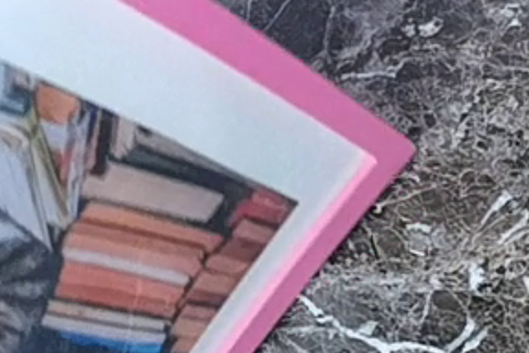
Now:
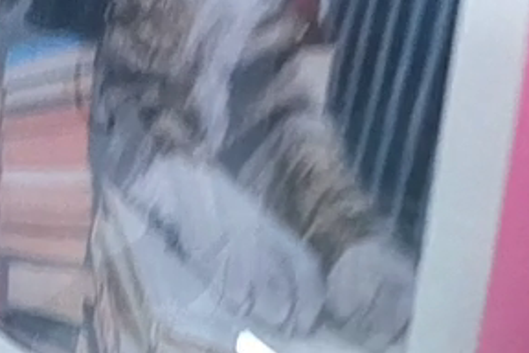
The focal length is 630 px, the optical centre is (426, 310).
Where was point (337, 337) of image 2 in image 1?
out of view
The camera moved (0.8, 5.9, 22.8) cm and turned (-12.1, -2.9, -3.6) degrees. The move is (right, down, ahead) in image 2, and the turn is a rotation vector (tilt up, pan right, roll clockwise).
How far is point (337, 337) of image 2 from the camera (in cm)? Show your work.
In image 1: out of view, so can't triangulate
Estimated depth: about 15.8 cm
